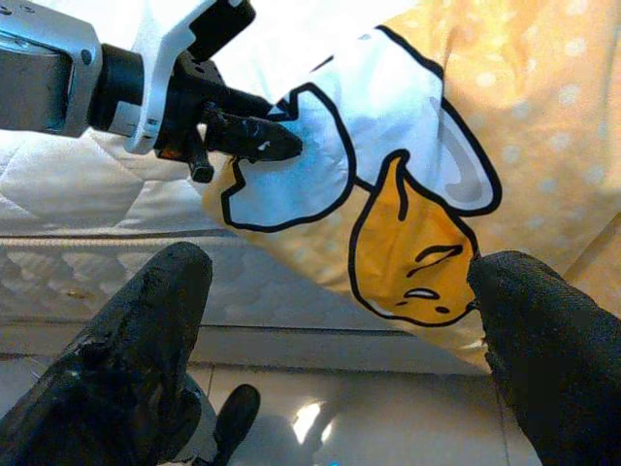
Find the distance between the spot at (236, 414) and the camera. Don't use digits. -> twenty-nine inches
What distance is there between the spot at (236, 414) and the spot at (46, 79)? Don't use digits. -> twenty-seven inches
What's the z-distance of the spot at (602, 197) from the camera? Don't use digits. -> ten inches
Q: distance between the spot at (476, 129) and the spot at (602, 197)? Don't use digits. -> three inches
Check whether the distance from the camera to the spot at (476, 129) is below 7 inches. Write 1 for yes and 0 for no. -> 0
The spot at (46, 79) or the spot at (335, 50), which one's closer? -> the spot at (46, 79)
